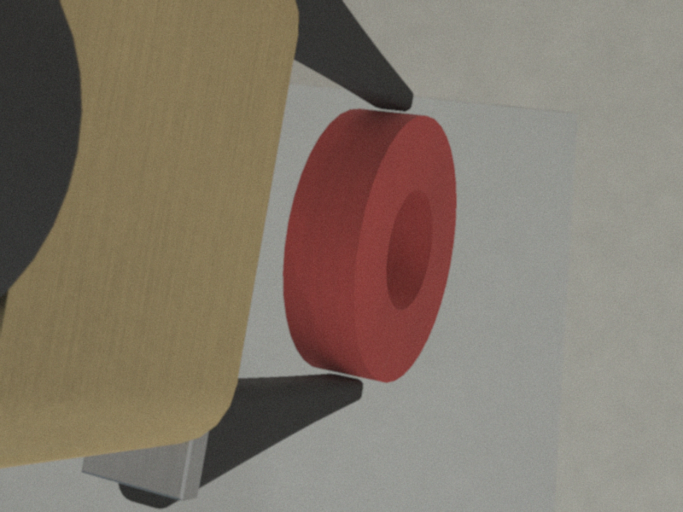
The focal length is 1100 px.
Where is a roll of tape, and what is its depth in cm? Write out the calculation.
Location: (355, 242)
Opposite edges: (349, 374), (389, 112)
Size in the image = sqrt((389 - 349)^2 + (374 - 112)^2) = 265 px
Actual size: about 6.7 cm
Depth = focal length * actual size / size in the image = 1100 * 6.7 / 265 = 27.8 cm
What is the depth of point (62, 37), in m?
0.130
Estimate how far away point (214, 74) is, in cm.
17.3
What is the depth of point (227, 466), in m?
0.222
